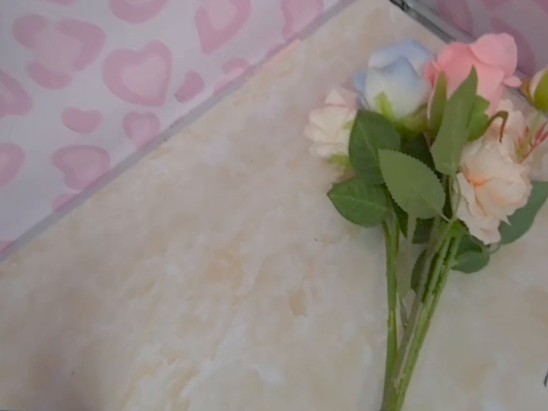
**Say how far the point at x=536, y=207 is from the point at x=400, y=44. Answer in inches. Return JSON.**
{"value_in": 5.7}

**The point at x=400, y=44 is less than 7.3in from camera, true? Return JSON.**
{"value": false}

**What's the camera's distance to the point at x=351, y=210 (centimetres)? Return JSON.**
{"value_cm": 32.6}

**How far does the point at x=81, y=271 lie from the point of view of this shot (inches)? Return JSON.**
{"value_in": 17.4}

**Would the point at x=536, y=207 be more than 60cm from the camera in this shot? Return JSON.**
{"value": false}

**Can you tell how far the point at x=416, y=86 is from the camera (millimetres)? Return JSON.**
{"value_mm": 290}

